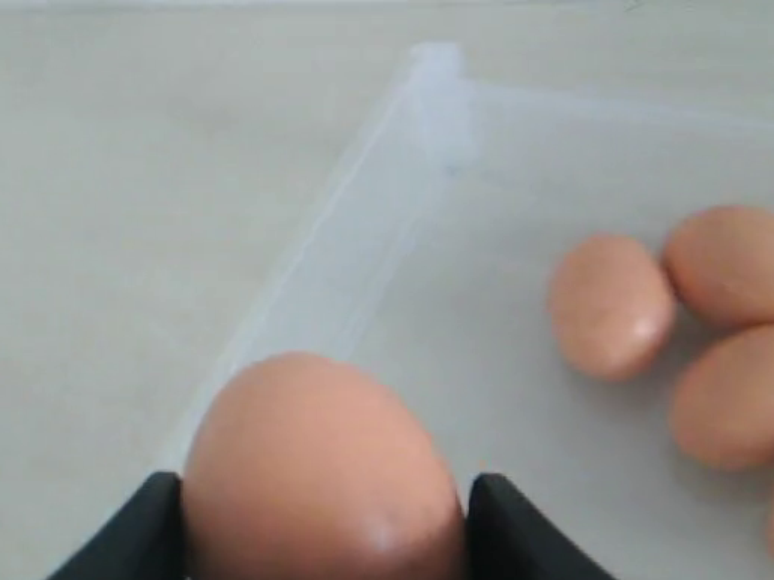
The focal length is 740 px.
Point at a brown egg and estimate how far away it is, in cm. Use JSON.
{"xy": [323, 511], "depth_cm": 9.3}
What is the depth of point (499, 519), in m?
0.101
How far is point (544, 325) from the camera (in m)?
0.319
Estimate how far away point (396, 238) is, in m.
0.362
